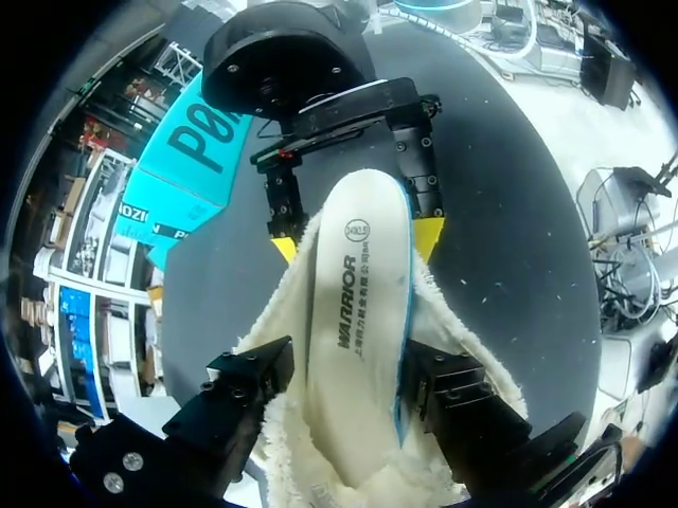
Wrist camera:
The z-distance from the camera to the fleece-edged insole located at (355,319) is 0.110 m.
The z-distance from the camera to the point at (226,346) is 0.224 m.
The z-distance from the camera to the point at (440,197) is 0.103 m.
The z-distance from the camera to the point at (387,346) is 0.101 m.
The z-distance from the camera to the point at (273,106) is 0.101 m.
The z-distance from the camera to the point at (356,73) is 0.086 m.
Between the point at (252,351) and the point at (200,378), the one that comes first in depth is the point at (252,351).
